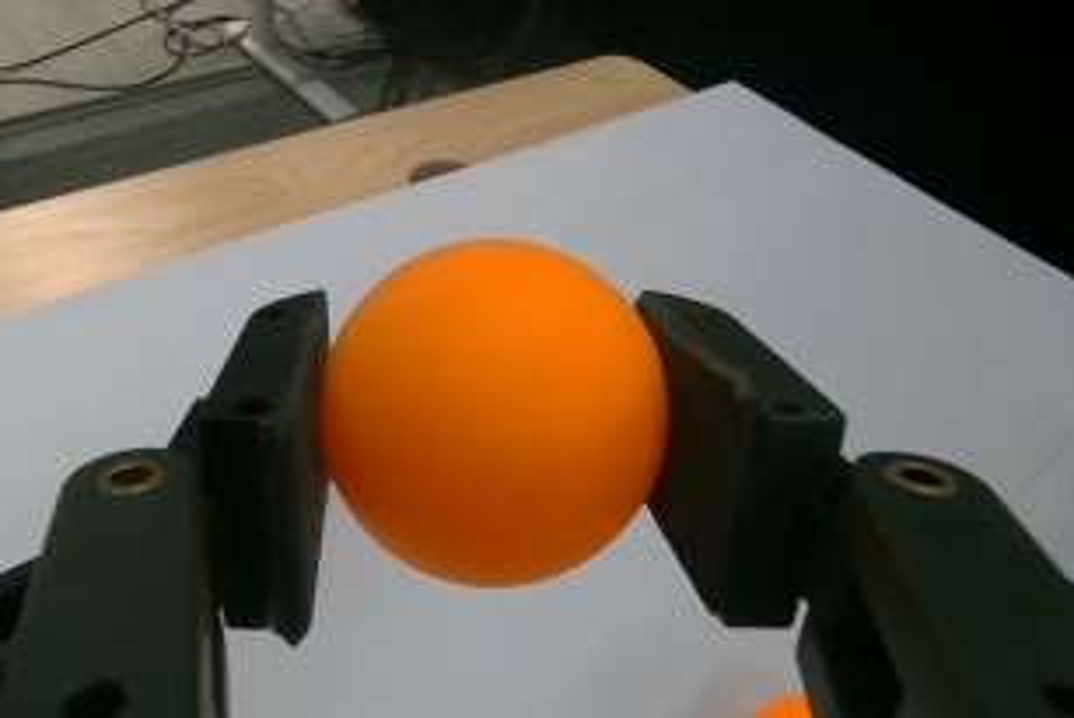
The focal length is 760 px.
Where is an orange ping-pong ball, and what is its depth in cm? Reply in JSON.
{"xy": [491, 383], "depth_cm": 9.0}
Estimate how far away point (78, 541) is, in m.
0.067
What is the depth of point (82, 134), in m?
1.598
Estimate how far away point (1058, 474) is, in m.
0.331
